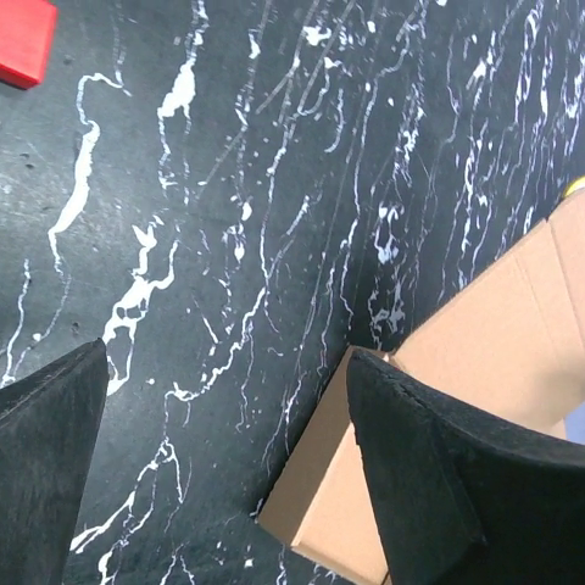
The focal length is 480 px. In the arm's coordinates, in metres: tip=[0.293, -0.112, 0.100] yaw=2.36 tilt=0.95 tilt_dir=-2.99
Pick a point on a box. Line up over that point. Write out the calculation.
Box: pixel (513, 347)
Spot straight below the gripper: (103, 313)
Offset right in the picture: about 0.293 m
Offset up in the picture: about -0.052 m
Picture right, in the arm's axes = (cos(yaw), sin(yaw)) = (cos(2.36), sin(2.36)) = (-0.710, 0.704)
Picture up, in the arm's axes = (-sin(yaw), cos(yaw)) = (-0.704, -0.710)
Move = offset right * picture right + offset up * picture up = 0.293 * (-0.710, 0.704) + (-0.052) * (-0.704, -0.710) = (-0.171, 0.243) m
New position = tip + move = (0.293, -0.112) + (-0.171, 0.243) = (0.122, 0.131) m
Length of the move = sqrt((-0.171)^2 + 0.243^2) = 0.297 m
Lined up before the move (within 0.02 m)? 0.297 >= 0.02, so no
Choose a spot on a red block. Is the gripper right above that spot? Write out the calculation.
Red block: pixel (1, 37)
Spot straight below the gripper: (103, 313)
Offset right in the picture: about -0.041 m
Offset up in the picture: about 0.103 m
Picture right, in the arm's axes = (cos(yaw), sin(yaw)) = (cos(2.36), sin(2.36)) = (-0.710, 0.704)
Picture up, in the arm's axes = (-sin(yaw), cos(yaw)) = (-0.704, -0.710)
Move = offset right * picture right + offset up * picture up = -0.041 * (-0.710, 0.704) + 0.103 * (-0.704, -0.710) = (-0.043, -0.102) m
New position = tip + move = (0.293, -0.112) + (-0.043, -0.102) = (0.250, -0.214) m
Length of the move = sqrt((-0.043)^2 + (-0.102)^2) = 0.111 m
Lined up (within 0.02 m)? 0.111 >= 0.02, so no
